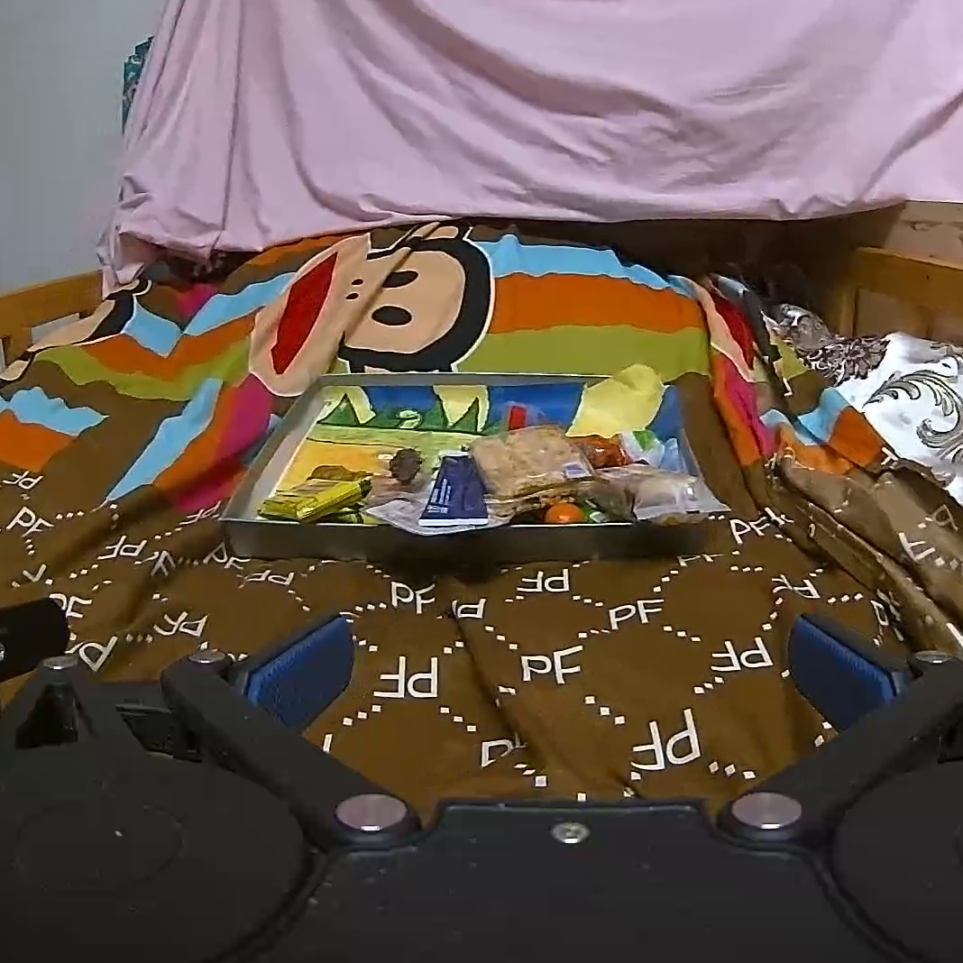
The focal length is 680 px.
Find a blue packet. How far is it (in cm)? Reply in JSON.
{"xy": [455, 494], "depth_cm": 48.0}
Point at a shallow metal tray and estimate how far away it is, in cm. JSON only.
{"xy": [464, 542], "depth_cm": 44.9}
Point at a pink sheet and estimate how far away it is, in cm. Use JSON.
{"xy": [609, 41], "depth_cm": 79.0}
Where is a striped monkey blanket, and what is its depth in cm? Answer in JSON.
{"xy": [419, 312], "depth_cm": 75.8}
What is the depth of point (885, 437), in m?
0.502
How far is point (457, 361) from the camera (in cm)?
72.1
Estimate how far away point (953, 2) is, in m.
0.660
